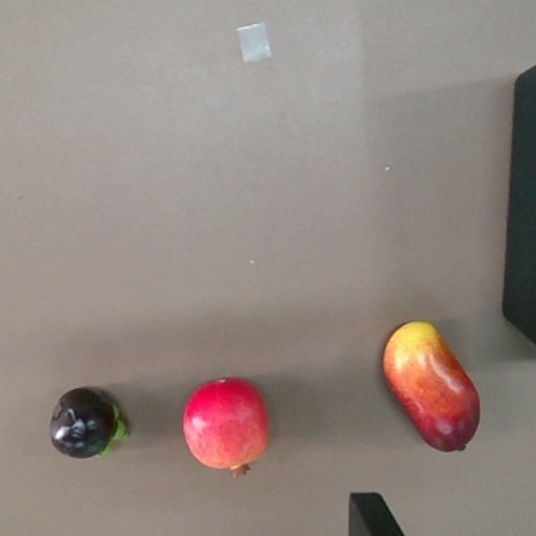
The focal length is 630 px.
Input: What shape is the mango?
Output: Elongated, slightly curved oval
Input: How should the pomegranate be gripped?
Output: Gently, around its widest part
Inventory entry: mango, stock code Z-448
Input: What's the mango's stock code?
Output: The mango's stock code is Z-448.
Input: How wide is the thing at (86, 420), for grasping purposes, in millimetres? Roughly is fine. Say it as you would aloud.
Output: seventy-two millimetres
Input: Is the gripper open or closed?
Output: It looks open
